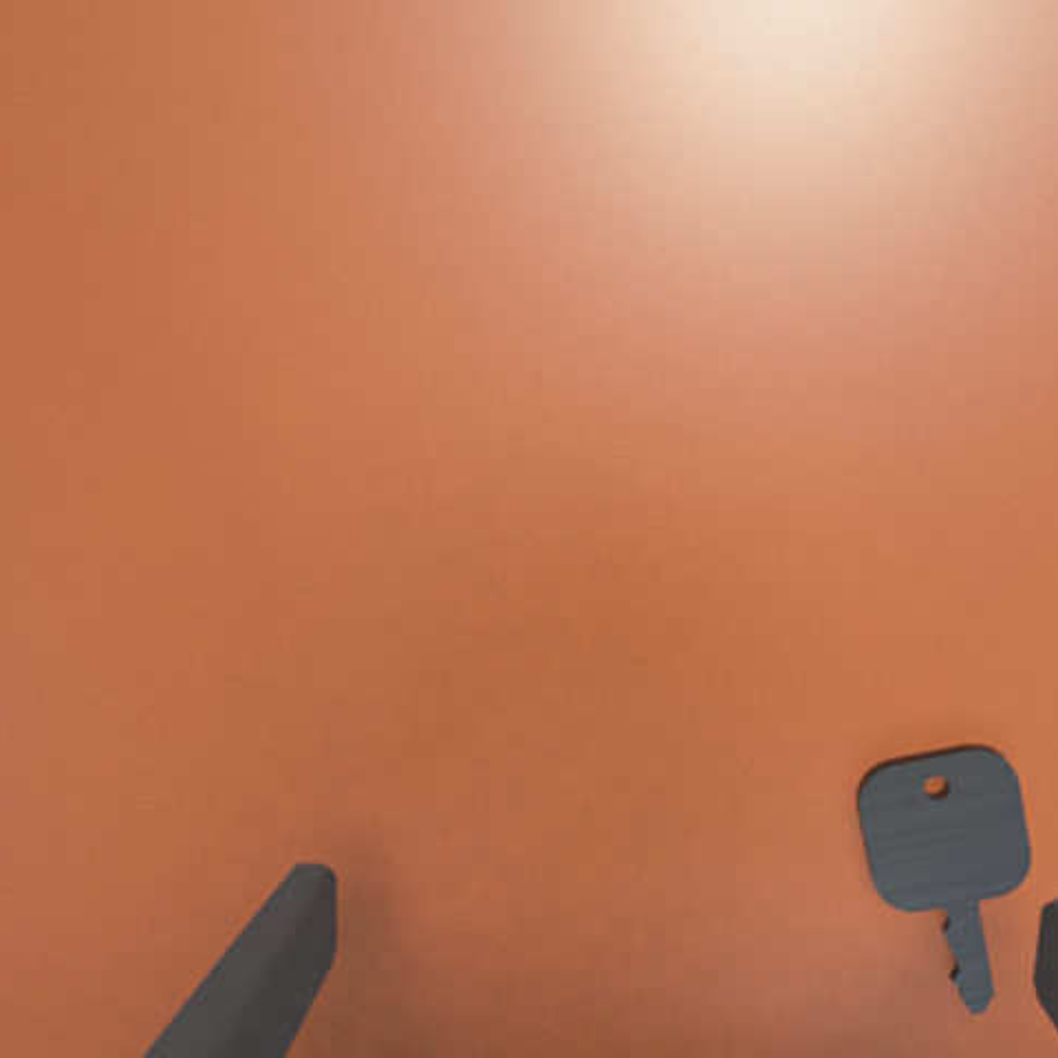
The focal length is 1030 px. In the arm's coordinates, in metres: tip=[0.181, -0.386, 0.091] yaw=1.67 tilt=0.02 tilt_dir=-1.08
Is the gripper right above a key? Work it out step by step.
Key: pixel (946, 845)
Spot straight below the gripper: (682, 830)
Error right in the picture ≈ 0.041 m
Error up in the picture ≈ 0.001 m
Picture right, in the arm's axes = (cos(yaw), sin(yaw)) = (cos(1.67), sin(1.67)) = (-0.099, 0.995)
Picture up, in the arm's axes = (-sin(yaw), cos(yaw)) = (-0.995, -0.099)
Move = error right · picture right + error up · picture up = 0.041 · (-0.099, 0.995) + 0.001 · (-0.995, -0.099) = (-0.005, 0.041) m
New position = tip + move = (0.181, -0.386) + (-0.005, 0.041) = (0.176, -0.345) m
Length of the move = √((-0.005)² + 0.041²) = 0.041 m
Lined up (within 0.02 m)? 0.041 ≥ 0.02, so no
